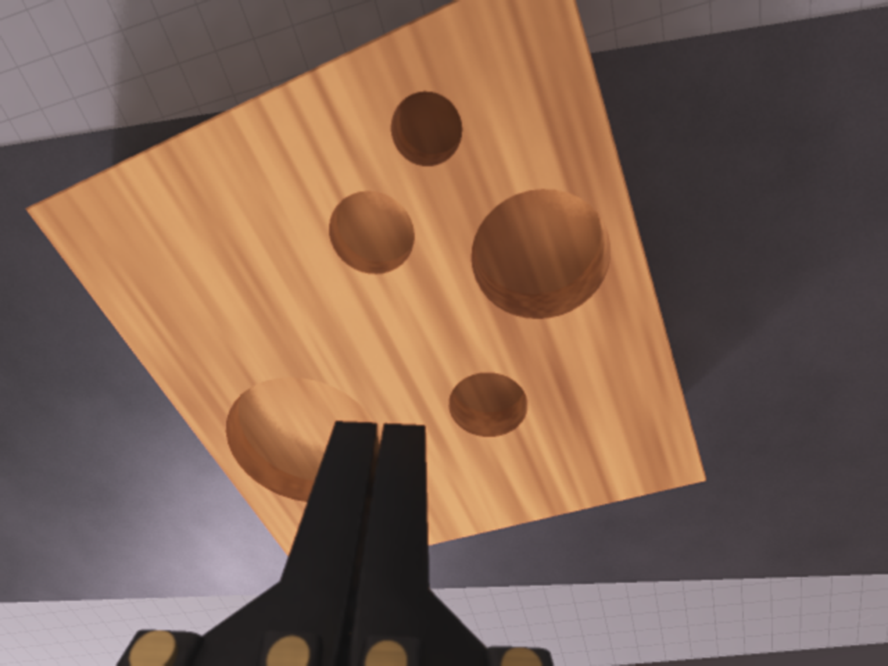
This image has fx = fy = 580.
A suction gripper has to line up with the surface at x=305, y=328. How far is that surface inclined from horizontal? About 0°
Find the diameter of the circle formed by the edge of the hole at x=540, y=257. About 3.3cm
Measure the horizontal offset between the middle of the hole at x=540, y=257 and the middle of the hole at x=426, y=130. About 4.0cm
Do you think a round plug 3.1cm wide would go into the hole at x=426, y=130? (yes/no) No
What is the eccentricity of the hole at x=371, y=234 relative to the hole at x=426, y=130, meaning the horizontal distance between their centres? About 2.8cm
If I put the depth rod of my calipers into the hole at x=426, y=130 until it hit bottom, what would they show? About 1.4cm
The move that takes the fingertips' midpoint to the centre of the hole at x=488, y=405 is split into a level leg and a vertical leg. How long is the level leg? About 3.1cm
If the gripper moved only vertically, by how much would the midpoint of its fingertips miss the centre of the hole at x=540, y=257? About 3.6cm
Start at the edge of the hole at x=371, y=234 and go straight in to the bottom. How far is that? About 0.9cm
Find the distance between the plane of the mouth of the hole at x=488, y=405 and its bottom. About 1.2cm
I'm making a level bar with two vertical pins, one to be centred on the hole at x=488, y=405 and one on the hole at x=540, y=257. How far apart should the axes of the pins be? About 4.5cm
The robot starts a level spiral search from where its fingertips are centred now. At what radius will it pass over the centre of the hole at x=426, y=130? About 4.9cm
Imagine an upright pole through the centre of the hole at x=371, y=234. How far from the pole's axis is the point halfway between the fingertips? About 2.7cm
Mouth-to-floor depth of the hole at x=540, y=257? About 1.5cm
